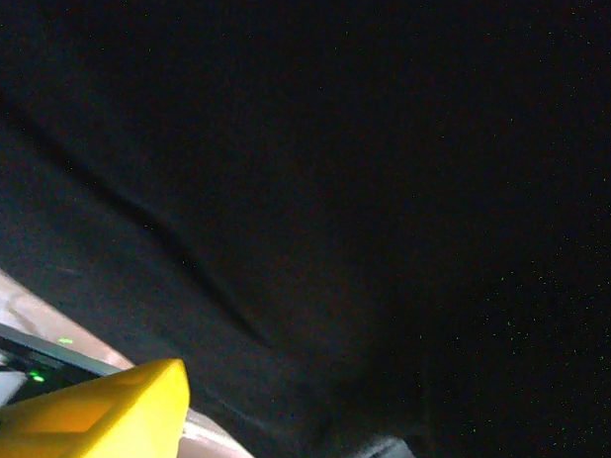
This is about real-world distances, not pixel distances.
range the spot at pixel (x=227, y=298) to the spot at pixel (x=124, y=221): 1.4 inches
the spot at pixel (x=53, y=195) distance from viewpoint: 4.2 inches
line length the spot at pixel (x=164, y=93) to the spot at pixel (x=362, y=279): 2.0 inches
viewer distance to the spot at pixel (x=362, y=279): 3.2 inches
